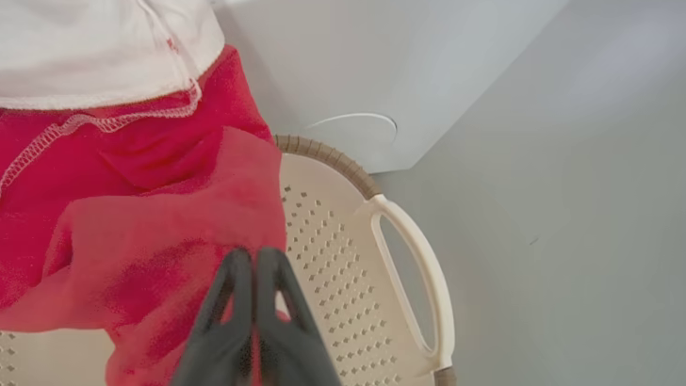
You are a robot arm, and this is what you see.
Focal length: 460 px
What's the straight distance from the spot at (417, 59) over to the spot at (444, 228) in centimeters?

approx. 22.1 cm

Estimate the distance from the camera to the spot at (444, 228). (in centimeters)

approx. 49.4 cm

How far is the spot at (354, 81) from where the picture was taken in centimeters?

approx. 32.1 cm

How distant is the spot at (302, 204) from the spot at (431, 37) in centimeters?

approx. 13.6 cm

